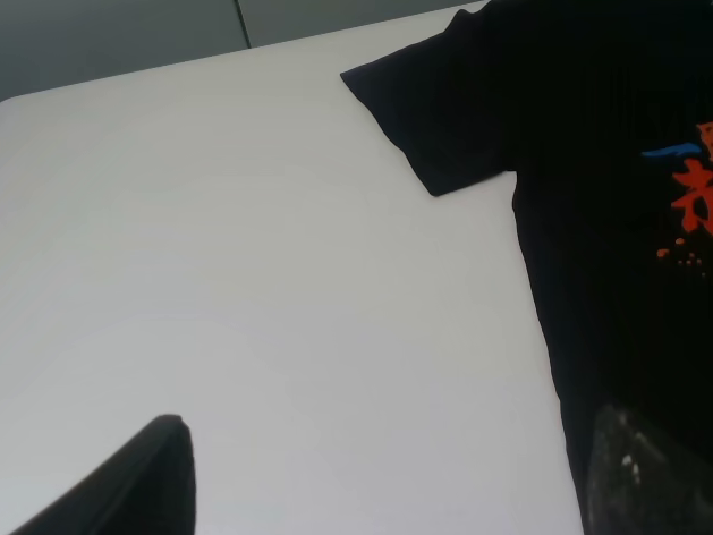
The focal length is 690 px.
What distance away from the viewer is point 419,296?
1.536ft

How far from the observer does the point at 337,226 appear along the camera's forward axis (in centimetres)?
51.8

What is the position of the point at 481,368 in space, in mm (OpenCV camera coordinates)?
(77, 63, 424)

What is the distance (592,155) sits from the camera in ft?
1.721

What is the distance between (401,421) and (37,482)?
0.218 metres

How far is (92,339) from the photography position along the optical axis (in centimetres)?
47.5

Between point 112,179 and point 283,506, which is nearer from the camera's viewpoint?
point 283,506

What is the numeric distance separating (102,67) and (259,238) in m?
0.367

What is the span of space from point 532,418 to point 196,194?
315 mm

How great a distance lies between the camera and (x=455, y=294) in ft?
1.530

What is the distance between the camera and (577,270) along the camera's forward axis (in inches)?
18.09

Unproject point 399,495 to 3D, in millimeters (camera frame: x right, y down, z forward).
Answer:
(24, 125, 378)

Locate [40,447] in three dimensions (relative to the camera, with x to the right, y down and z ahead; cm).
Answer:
(-19.4, 11.0, 42.7)

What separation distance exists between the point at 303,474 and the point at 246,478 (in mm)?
33

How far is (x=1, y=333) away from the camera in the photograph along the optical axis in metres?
0.486

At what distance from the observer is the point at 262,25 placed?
2.512 ft

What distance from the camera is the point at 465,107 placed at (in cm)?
58.3

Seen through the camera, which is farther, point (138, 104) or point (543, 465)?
point (138, 104)

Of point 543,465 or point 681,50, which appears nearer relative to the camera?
point 543,465

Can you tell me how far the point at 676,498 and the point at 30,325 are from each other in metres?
0.480

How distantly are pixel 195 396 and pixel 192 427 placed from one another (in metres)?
0.022
